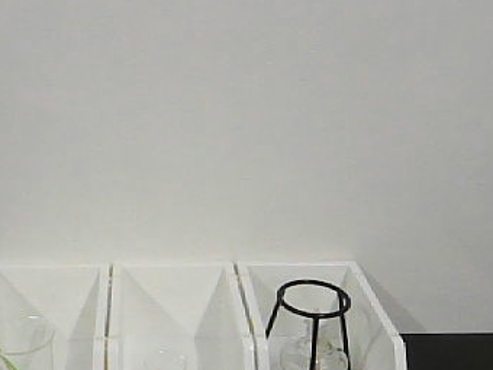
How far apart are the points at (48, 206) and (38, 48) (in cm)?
18.9
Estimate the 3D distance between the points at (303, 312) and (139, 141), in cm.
30.6
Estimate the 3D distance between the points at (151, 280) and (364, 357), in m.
0.28
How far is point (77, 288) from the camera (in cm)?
91.1
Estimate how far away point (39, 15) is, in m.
0.79
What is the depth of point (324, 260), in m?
0.91
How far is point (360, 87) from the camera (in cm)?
83.1
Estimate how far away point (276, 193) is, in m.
0.88
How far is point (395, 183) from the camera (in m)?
0.88
